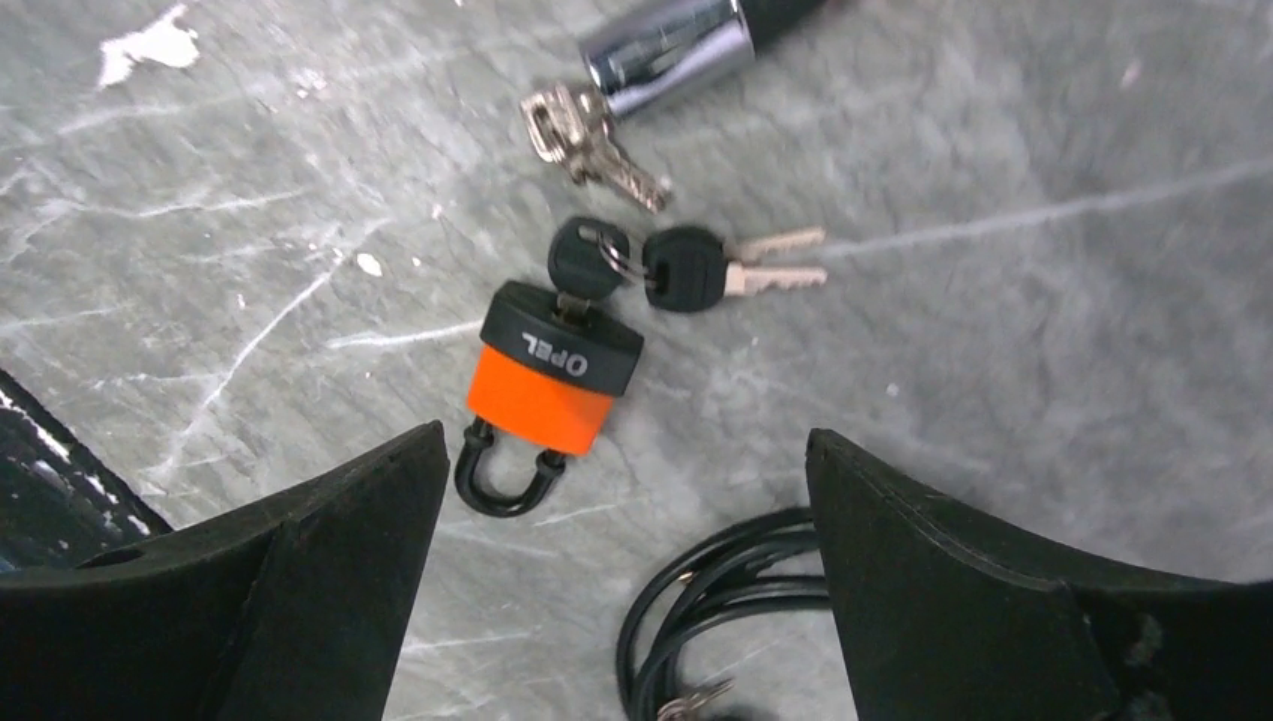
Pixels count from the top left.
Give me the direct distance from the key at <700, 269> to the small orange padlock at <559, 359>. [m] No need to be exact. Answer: ~0.05 m
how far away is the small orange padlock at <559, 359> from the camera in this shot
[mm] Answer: ~187 mm
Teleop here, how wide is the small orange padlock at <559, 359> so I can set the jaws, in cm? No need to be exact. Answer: ~4 cm
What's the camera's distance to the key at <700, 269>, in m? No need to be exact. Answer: ~0.19 m
